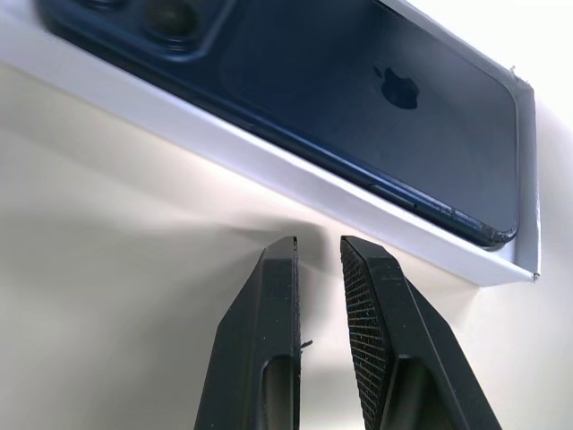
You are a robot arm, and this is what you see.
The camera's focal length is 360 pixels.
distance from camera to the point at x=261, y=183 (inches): 4.2
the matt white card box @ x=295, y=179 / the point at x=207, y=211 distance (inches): 1.0
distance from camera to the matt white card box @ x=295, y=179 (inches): 4.0
